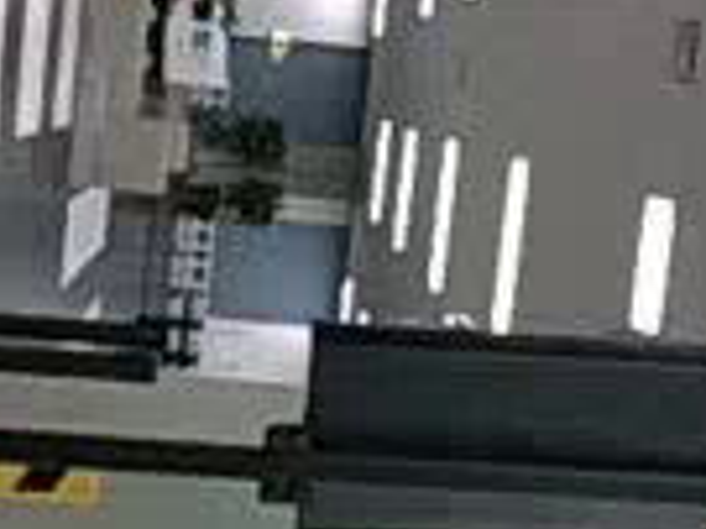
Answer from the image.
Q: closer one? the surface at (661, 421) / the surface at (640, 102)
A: The surface at (661, 421).
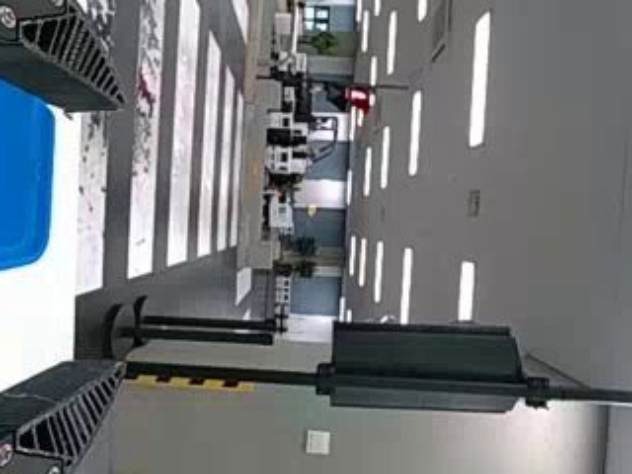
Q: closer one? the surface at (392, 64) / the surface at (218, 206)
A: The surface at (218, 206).
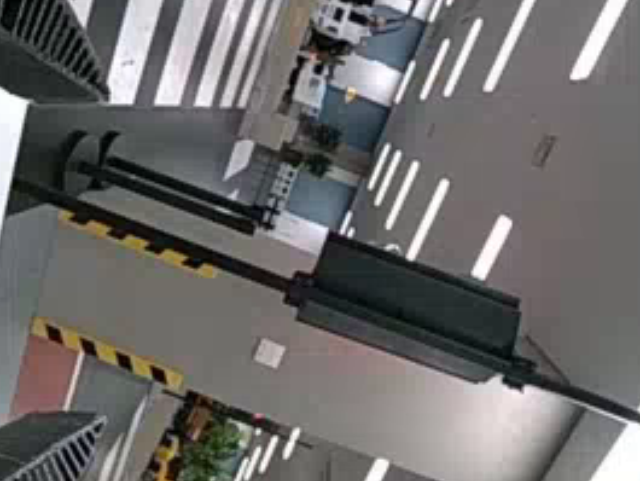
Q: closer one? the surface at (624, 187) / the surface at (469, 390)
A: The surface at (469, 390).
